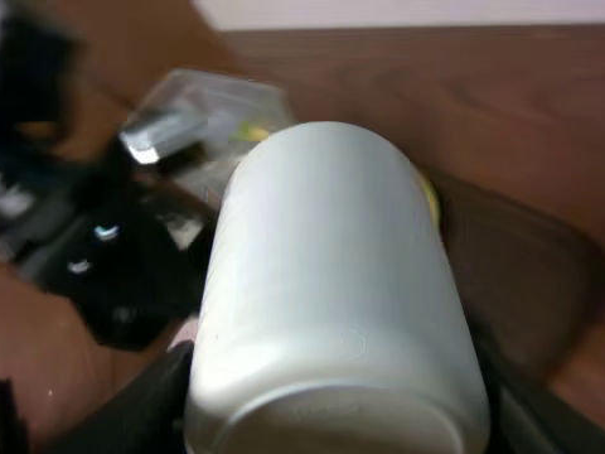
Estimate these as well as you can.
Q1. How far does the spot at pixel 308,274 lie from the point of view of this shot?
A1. 74 mm or so.

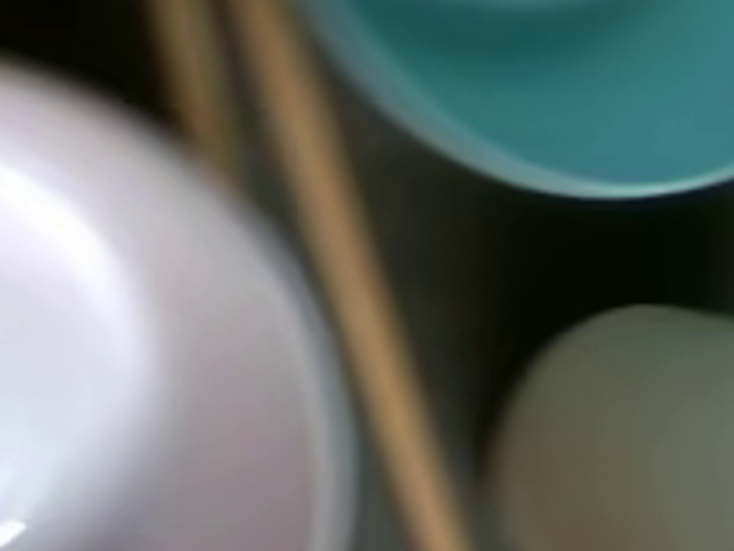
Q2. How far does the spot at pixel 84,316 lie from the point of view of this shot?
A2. 183 mm or so.

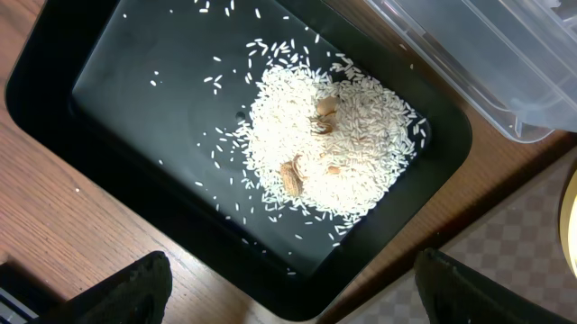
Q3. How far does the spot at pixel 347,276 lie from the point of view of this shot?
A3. 209 mm or so.

